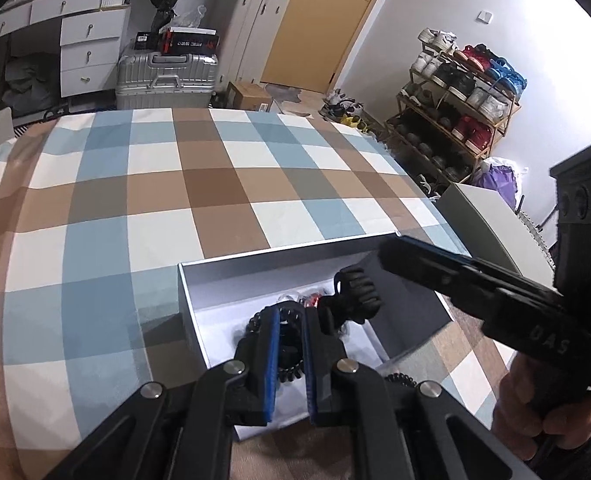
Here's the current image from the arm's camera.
Give me the depth of point (x=192, y=179). Report lengths in mm. Roughly is fine.
275 millimeters
Give me the depth of point (x=150, y=121). Report lengths in mm. Roughly is fine.
323 millimeters
Give me the depth of point (x=452, y=58). Report lengths in mm. Roughly is fine.
1047 millimeters
Give me the depth of point (x=315, y=71). Report lengths in mm. Roughly is fine.
1982 millimeters
Give me the depth of point (x=83, y=321). Report lengths in mm. Roughly is fine.
142 millimeters
Give me the depth of point (x=82, y=109). Report lengths in mm. Roughly is fine.
986 millimeters
